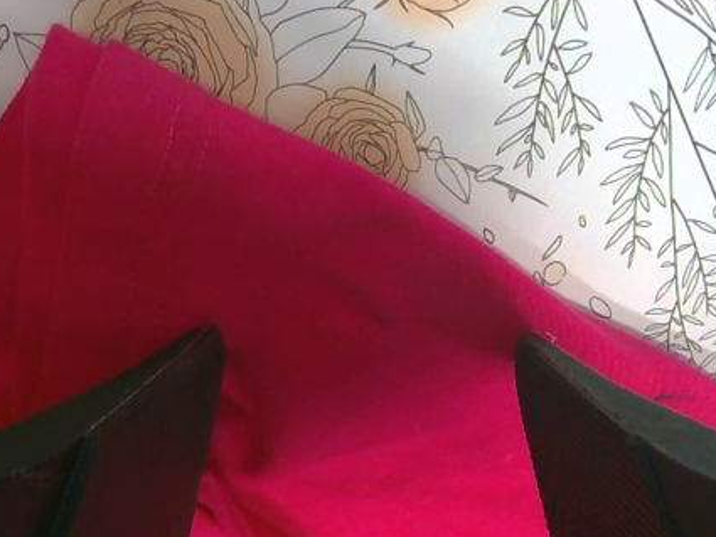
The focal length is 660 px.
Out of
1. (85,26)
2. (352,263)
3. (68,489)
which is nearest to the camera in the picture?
(68,489)

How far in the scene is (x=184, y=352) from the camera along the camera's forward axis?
12.7 cm

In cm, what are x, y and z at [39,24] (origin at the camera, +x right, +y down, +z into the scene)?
(-6.0, -4.6, 12.5)

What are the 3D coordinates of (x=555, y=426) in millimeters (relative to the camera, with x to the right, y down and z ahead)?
(35, 28, 116)

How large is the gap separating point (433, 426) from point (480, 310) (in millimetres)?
32

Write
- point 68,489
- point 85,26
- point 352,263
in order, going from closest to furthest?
point 68,489
point 85,26
point 352,263

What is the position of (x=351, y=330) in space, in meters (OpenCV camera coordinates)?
(-0.001, 0.014, 0.152)

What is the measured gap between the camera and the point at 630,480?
0.272 ft

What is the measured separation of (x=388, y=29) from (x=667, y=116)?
6.6cm

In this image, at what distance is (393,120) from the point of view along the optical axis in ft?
0.457

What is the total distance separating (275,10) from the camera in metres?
0.129

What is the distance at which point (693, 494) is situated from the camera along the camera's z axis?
0.220 feet

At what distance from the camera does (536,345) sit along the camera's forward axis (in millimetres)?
133

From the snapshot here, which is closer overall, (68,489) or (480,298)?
(68,489)

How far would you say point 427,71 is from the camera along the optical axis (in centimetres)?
13.6

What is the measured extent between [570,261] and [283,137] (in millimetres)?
74

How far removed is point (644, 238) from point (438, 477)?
0.078 meters

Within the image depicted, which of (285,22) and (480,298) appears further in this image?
(480,298)

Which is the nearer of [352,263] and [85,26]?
[85,26]

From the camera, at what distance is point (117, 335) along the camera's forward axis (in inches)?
5.85

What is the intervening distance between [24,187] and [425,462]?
0.112 m

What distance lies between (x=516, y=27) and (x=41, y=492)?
11.8 centimetres

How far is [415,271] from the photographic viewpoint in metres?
0.149
